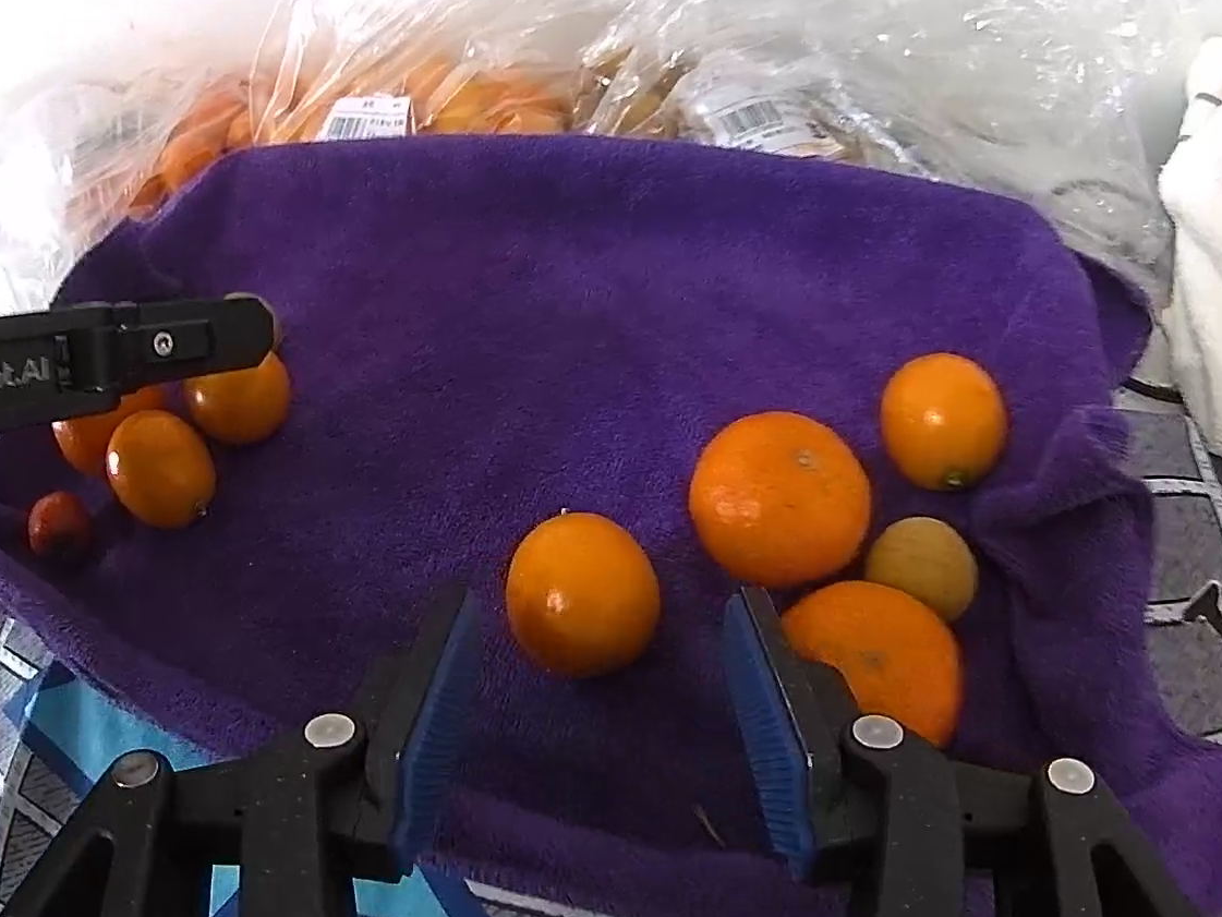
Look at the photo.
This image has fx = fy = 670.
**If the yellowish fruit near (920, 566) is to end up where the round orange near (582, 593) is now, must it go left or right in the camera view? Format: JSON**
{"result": "left"}

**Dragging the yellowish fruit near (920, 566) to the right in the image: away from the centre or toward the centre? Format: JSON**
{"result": "away from the centre"}

